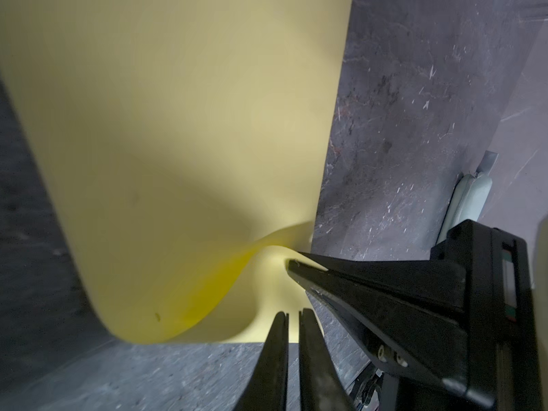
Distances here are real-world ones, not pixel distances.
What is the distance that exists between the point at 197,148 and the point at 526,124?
77.4 centimetres

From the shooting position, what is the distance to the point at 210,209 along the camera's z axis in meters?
0.09

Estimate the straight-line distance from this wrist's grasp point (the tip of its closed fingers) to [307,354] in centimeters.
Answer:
2.5

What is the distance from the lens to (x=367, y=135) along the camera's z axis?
0.14 m

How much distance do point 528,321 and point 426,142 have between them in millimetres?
172

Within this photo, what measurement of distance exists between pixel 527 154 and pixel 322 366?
750 millimetres

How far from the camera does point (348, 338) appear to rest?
266mm

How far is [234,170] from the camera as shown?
87 mm

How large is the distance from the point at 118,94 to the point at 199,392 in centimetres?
13.2

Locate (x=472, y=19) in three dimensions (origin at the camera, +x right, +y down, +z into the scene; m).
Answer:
(0.179, -0.156, 0.184)

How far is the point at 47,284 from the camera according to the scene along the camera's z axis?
6.7cm

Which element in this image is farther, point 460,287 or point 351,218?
point 351,218

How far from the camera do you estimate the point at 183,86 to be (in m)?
0.07

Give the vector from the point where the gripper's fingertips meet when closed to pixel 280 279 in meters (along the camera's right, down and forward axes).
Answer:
(-0.004, -0.009, 0.032)

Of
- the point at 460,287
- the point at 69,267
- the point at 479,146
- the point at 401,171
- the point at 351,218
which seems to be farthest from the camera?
the point at 479,146

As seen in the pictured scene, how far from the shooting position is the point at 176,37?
62 millimetres

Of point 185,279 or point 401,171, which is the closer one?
point 185,279

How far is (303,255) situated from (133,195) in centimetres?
8.0

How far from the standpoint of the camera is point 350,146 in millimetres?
131

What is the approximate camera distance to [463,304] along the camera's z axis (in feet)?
0.29

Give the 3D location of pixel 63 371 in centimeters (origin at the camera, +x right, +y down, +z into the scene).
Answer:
(-6.3, 4.7, 7.8)

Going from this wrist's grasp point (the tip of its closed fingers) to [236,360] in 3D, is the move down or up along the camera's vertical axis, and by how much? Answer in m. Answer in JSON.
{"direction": "down", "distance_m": 0.035}

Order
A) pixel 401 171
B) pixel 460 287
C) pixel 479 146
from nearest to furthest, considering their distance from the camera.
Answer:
1. pixel 460 287
2. pixel 401 171
3. pixel 479 146

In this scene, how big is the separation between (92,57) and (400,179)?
0.709 feet

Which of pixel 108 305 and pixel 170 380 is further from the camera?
pixel 170 380

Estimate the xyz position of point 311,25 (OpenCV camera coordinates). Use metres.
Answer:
(0.014, -0.064, 0.084)

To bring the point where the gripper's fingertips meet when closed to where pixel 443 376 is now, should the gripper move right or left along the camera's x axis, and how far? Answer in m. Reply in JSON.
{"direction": "right", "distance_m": 0.051}
